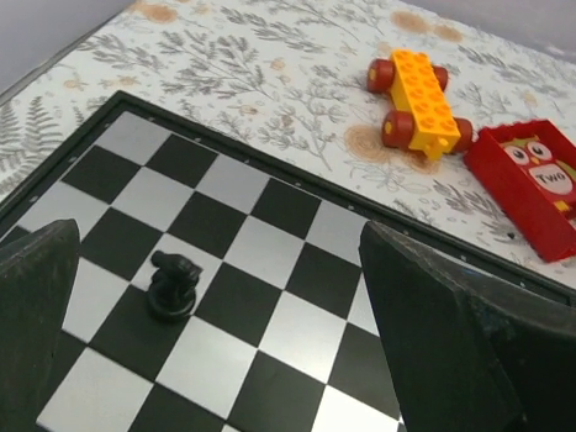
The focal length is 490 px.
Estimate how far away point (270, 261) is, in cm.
26.3
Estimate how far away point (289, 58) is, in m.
0.43
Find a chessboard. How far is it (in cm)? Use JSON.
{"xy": [274, 377], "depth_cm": 22.3}
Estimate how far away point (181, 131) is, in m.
0.32
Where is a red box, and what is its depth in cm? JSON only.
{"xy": [559, 235], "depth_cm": 30.3}
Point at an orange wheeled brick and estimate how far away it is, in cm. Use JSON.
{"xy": [380, 77], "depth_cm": 39.5}
